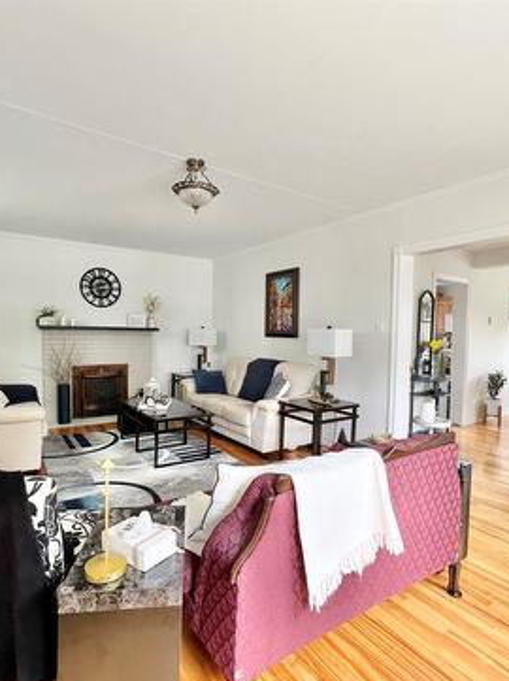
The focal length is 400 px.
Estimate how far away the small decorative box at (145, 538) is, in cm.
105.6
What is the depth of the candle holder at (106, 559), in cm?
97.9
